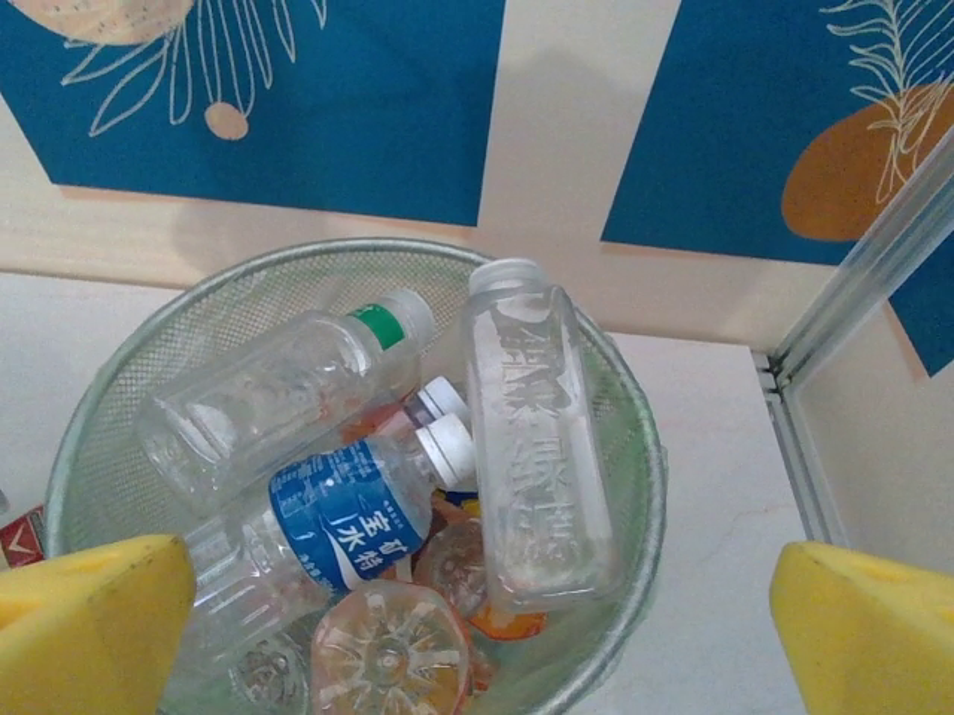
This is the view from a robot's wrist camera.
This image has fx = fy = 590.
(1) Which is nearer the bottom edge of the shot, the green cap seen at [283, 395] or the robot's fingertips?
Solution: the robot's fingertips
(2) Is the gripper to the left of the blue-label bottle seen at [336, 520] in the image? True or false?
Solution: false
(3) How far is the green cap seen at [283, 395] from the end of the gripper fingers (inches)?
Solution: 8.0 in
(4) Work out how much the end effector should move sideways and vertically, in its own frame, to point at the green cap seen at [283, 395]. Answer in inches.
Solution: 3.7 in left and 2.7 in down
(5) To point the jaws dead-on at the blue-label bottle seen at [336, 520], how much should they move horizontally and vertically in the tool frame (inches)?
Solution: 2.3 in left and 3.8 in down
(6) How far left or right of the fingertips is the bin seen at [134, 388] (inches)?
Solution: 6.6 in left
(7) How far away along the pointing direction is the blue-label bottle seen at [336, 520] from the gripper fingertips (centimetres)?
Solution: 11.6 cm
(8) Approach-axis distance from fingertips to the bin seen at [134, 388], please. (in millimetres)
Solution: 173 mm
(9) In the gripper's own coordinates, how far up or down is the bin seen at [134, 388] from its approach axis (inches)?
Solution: 2.6 in down
